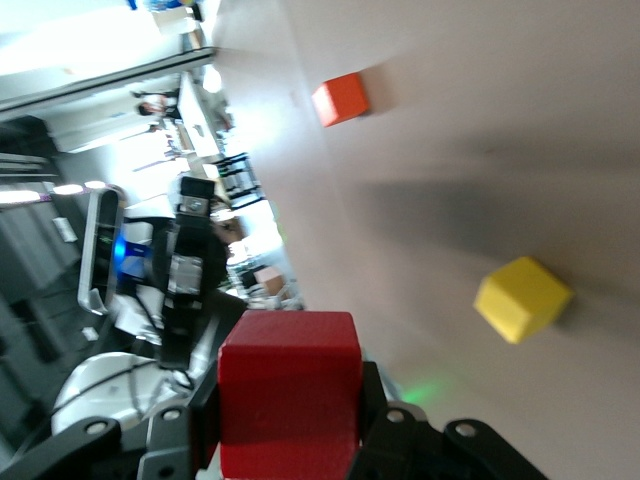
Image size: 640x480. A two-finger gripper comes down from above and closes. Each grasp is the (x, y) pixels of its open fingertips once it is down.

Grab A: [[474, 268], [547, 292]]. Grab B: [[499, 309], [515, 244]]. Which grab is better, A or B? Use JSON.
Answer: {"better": "B", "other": "finger_hits_object"}

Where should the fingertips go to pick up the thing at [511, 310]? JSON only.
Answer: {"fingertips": [[493, 268], [564, 329]]}

